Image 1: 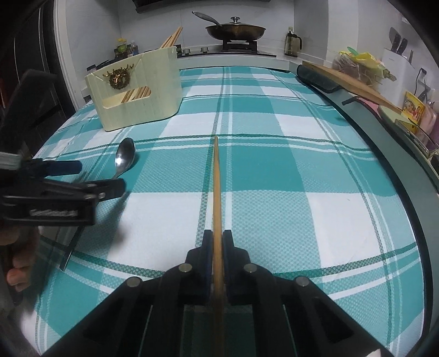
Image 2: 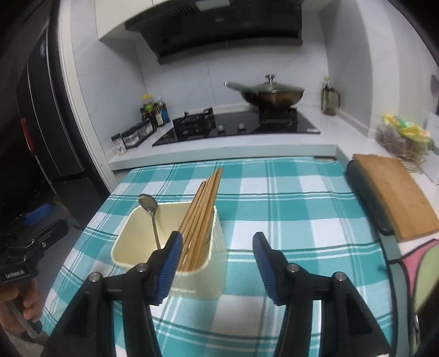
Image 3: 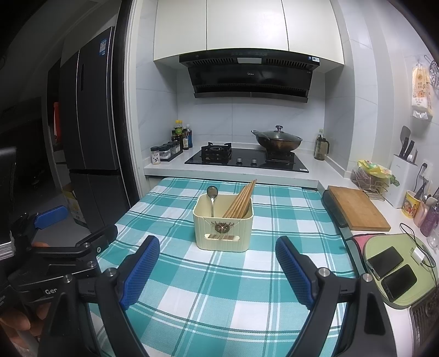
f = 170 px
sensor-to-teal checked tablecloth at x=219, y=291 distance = 35 cm.
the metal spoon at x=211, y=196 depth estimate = 52 cm.
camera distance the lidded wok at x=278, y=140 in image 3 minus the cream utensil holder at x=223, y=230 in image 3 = 47 cm.
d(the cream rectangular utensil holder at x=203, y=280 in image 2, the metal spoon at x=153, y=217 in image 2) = 15 cm.
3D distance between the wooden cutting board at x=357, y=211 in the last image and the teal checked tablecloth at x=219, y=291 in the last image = 56 cm.
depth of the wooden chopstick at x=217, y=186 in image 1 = 15 cm.
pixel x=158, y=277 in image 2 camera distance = 7 cm.
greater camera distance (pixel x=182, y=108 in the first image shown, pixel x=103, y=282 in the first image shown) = Pixel x=182, y=108 in the first image shown.
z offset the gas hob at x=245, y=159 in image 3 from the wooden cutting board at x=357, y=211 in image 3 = 60 cm.
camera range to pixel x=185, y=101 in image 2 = 104 cm.
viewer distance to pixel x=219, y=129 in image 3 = 135 cm.
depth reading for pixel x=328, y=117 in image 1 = 26 cm.
